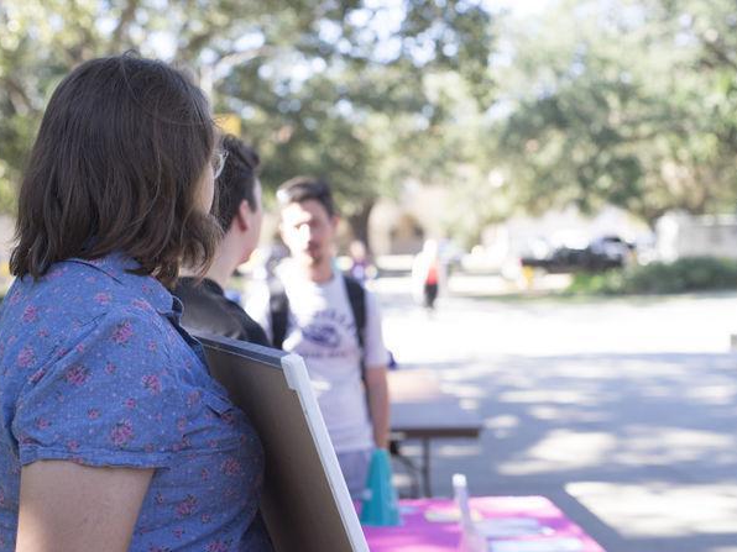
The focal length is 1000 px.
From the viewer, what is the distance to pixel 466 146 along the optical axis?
41.4m

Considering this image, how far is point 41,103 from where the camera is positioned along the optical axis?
20435 millimetres

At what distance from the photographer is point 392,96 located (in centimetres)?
2935

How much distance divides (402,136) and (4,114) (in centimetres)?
2417

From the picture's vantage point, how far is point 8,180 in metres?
17.4

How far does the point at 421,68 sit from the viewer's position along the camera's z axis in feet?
52.7

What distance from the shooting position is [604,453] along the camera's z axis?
8.13 meters

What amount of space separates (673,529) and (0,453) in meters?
5.33

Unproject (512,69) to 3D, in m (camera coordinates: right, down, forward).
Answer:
(5.05, -7.24, 35.21)

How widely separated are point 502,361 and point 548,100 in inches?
849

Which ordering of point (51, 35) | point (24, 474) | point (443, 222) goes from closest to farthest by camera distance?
1. point (24, 474)
2. point (51, 35)
3. point (443, 222)

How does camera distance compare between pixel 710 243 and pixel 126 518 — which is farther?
pixel 710 243

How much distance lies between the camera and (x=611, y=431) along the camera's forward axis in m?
9.06

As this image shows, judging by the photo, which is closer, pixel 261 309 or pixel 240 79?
pixel 261 309

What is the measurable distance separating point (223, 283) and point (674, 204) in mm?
50670

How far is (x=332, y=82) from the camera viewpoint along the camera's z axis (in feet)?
97.5

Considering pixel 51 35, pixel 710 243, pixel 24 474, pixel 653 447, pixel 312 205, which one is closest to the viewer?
pixel 24 474

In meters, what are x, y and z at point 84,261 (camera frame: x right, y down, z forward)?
(-0.39, -0.02, 1.37)

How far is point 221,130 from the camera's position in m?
1.67

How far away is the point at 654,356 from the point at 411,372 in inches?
293

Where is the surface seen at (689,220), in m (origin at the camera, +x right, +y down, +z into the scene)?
(11.66, -2.02, 36.55)

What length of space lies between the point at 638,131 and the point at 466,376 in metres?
24.5

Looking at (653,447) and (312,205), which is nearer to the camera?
(312,205)
